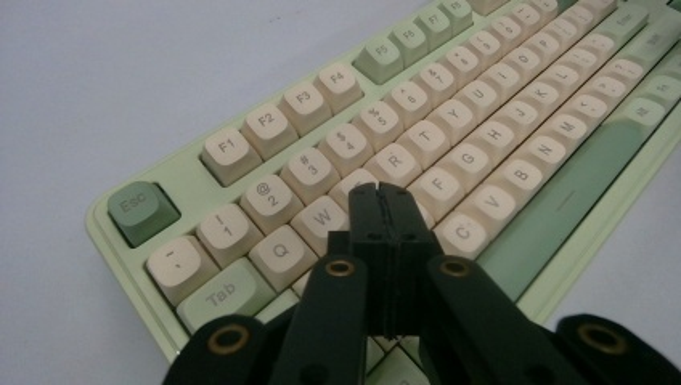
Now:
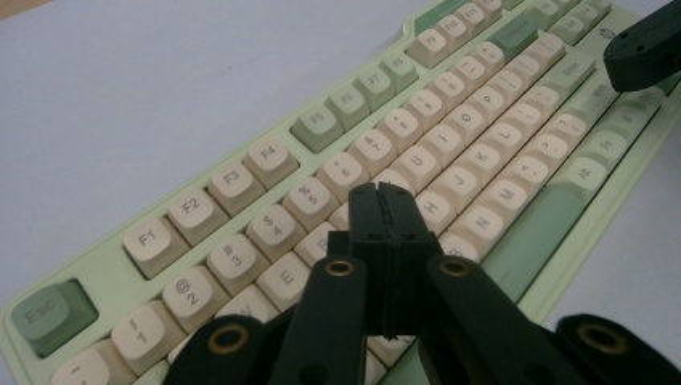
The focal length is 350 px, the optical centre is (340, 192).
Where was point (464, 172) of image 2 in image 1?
[525, 106]
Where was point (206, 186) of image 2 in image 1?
[279, 104]
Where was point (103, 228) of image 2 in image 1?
[165, 155]
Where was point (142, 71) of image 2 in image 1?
[192, 17]
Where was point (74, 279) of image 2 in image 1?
[156, 183]
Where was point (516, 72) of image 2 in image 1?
[570, 21]
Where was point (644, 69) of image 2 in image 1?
out of view
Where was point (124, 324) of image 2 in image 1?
[211, 219]
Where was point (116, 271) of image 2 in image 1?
[194, 179]
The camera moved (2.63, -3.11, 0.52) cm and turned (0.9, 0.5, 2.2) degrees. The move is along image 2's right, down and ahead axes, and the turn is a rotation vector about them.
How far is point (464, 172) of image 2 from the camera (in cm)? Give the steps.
Match in image 1: (525, 106)
Lens distortion: small
Without the rotation = (525, 106) rotated by (-0.9, -0.5, -2.2) degrees = (517, 105)
Disparity in y = 105 - 172 = -67 px
Pixels from centre = 105 - 192 = -87 px
Depth = (focal length * move down - pixels from centre * move ahead) / disparity = (350 * (-3.11) - (-87) * 0.52) / (-67) = (-1088.5 - (-45.24)) / (-67) = -1043.26 / (-67) = 15.6 cm
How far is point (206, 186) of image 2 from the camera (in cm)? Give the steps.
Match in image 1: (279, 104)
Lens distortion: small
Without the rotation = (279, 104) rotated by (-0.9, -0.5, -2.2) degrees = (273, 112)
Disparity in y = 112 - 186 = -74 px
Pixels from centre = 112 - 192 = -80 px
Depth = (focal length * move down - pixels from centre * move ahead) / disparity = (350 * (-3.11) - (-80) * 0.52) / (-74) = (-1088.5 - (-41.6)) / (-74) = -1046.9 / (-74) = 14.1 cm
